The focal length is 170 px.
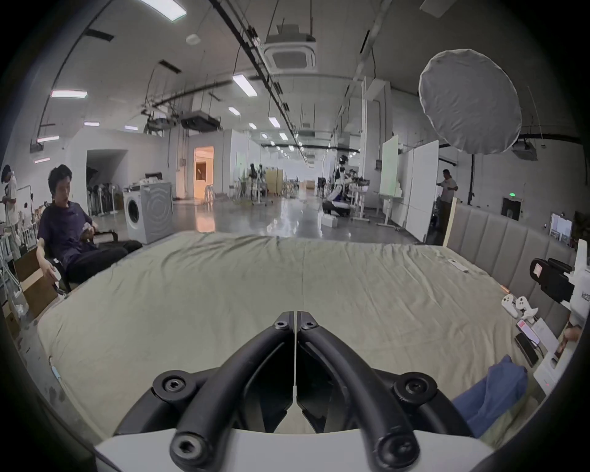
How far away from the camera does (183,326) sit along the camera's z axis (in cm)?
34.9

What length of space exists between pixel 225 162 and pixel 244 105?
103.83 inches

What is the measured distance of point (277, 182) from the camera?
7169 mm

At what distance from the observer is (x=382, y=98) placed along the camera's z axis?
4.502 meters

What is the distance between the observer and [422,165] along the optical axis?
2.481 metres

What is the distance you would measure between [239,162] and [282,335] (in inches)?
314.01

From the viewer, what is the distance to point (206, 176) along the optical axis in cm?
661.4

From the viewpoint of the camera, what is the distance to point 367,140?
5.070 m

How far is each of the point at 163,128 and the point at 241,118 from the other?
3.518 m

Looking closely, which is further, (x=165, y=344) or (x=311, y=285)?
(x=311, y=285)

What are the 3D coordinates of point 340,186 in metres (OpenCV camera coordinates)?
(1.116, -1.246, 4.088)

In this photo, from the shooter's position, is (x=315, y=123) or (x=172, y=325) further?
(x=315, y=123)

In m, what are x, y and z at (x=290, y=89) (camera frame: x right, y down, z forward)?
(-0.181, -5.835, 5.333)

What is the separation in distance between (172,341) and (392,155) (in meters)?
4.667

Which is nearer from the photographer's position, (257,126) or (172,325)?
(172,325)

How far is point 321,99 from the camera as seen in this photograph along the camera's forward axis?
570.4cm

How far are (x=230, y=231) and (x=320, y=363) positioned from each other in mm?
3052

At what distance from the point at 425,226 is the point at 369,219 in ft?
5.404

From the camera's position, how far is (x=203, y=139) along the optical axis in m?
6.068

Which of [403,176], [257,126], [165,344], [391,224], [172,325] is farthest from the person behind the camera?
[257,126]

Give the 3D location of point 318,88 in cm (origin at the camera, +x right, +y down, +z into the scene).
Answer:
(90.7, -566.4, 510.0)

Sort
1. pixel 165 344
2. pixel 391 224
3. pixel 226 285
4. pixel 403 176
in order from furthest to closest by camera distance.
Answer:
pixel 391 224
pixel 403 176
pixel 226 285
pixel 165 344

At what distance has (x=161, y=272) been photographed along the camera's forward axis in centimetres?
56.4
